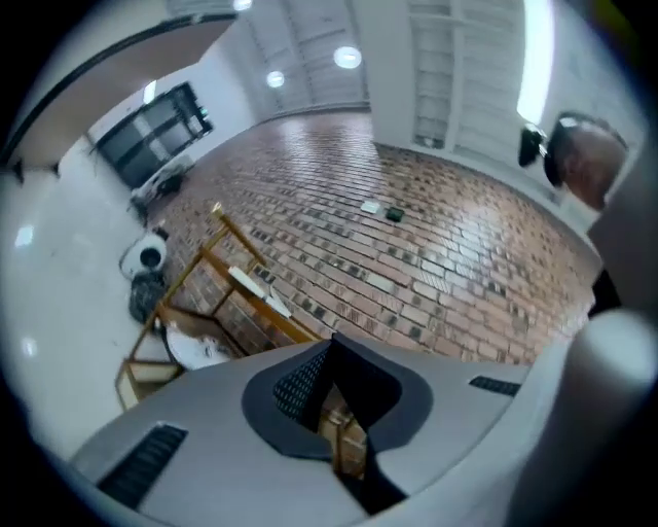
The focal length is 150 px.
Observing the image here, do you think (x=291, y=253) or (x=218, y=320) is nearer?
(x=218, y=320)

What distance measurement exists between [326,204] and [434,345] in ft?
3.09

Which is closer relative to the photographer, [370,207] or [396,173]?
[370,207]

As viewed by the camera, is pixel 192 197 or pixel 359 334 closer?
pixel 359 334

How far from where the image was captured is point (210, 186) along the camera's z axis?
1601 millimetres

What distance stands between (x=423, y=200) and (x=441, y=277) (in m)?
0.54

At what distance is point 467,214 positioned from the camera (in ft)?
2.52

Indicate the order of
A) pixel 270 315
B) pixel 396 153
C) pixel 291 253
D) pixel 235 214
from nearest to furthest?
pixel 270 315 < pixel 291 253 < pixel 235 214 < pixel 396 153

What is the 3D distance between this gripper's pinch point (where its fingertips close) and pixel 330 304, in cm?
53.7

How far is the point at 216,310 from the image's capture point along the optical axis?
53.5cm

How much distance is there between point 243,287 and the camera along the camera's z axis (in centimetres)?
30.9

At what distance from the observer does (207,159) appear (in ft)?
9.21

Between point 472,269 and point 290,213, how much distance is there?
108.7 cm

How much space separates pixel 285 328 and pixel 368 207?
831 millimetres

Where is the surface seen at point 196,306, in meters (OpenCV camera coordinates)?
(-0.764, 0.263, 0.706)

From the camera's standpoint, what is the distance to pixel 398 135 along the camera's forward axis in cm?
125.9

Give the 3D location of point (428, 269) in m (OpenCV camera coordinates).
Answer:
(0.448, 0.041, 0.643)

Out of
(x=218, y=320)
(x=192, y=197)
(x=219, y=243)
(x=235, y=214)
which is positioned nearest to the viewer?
(x=218, y=320)

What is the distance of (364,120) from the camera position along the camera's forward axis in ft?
6.86

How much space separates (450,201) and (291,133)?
2.71 metres

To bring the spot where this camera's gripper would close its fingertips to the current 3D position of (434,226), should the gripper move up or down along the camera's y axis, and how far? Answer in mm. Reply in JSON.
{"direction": "up", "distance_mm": 238}

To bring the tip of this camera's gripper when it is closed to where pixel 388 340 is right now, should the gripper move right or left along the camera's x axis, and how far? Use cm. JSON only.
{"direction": "right", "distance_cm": 20.7}

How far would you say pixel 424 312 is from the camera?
55.2 centimetres

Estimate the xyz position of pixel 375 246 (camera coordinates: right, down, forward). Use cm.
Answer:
(22.4, -6.8, 74.8)

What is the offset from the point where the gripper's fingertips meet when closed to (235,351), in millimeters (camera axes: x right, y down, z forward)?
(-368, 295, 377)

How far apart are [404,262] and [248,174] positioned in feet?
5.94

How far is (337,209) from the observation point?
0.93 m
